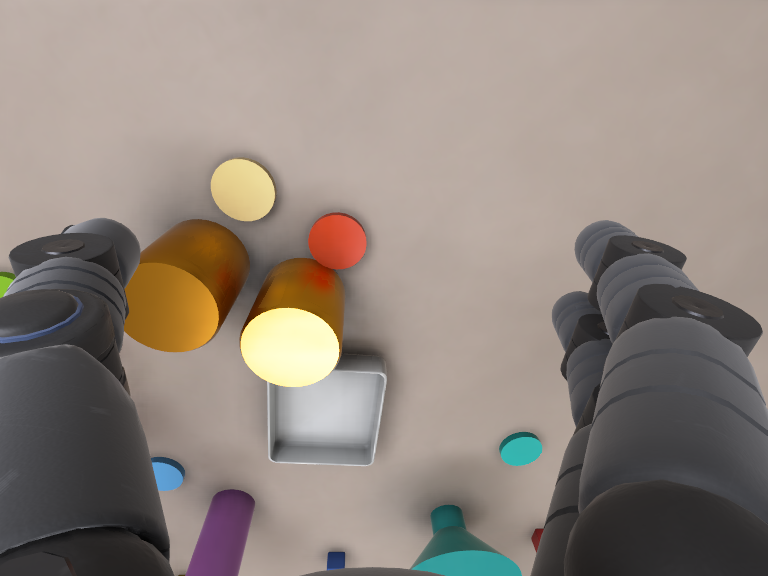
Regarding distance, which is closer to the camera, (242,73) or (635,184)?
(242,73)

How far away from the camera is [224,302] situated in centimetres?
30.5

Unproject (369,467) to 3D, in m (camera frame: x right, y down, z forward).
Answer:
(-0.018, 0.228, 0.515)

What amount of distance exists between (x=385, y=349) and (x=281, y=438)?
0.571ft

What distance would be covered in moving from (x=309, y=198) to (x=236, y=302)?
0.129m

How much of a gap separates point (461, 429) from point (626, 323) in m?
0.431

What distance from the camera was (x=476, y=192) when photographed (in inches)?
14.00

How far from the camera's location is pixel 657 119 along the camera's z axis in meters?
0.335

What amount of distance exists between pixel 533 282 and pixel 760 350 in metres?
0.293

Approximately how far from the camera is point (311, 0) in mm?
285

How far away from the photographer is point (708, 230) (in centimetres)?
38.4

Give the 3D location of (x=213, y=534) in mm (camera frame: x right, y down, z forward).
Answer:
(-198, 286, 470)

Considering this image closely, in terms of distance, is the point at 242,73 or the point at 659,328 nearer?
the point at 659,328

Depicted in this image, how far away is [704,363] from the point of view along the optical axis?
67 millimetres

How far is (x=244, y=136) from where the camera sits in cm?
32.4

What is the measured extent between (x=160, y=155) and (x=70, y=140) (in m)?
0.067

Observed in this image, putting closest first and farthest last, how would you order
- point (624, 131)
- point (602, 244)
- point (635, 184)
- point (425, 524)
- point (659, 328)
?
point (659, 328)
point (602, 244)
point (624, 131)
point (635, 184)
point (425, 524)

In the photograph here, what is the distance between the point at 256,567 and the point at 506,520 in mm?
377

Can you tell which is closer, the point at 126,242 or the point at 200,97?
the point at 126,242

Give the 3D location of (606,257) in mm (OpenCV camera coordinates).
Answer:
(70, -10, 127)

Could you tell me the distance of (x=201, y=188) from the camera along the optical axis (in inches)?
13.45

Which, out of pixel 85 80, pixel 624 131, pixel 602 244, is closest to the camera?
pixel 602 244

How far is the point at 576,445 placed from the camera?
0.320ft
